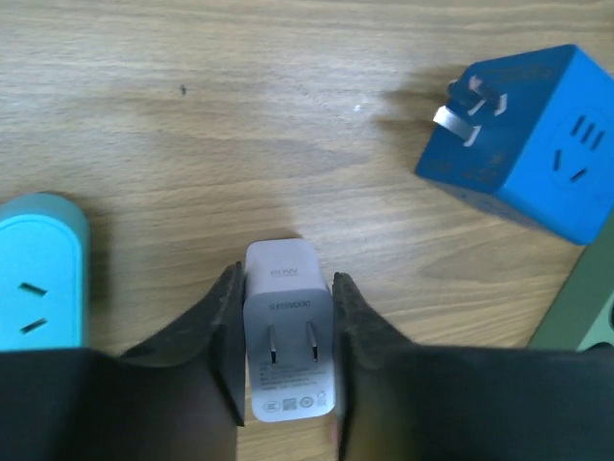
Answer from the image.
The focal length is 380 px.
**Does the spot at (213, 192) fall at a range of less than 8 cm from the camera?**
No.

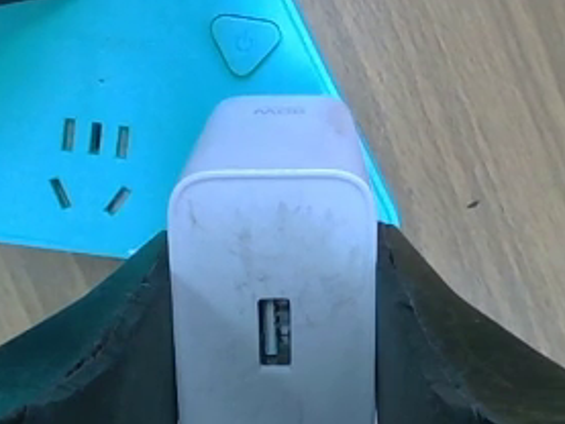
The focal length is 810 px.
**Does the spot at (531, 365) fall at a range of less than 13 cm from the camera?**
Yes.

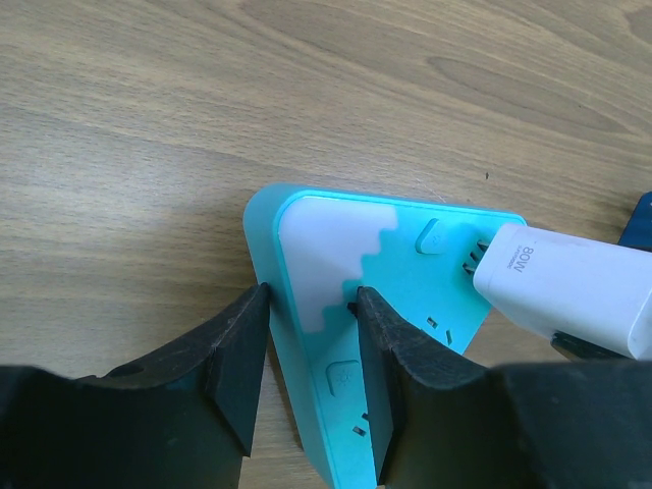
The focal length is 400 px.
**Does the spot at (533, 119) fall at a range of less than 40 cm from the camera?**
Yes.

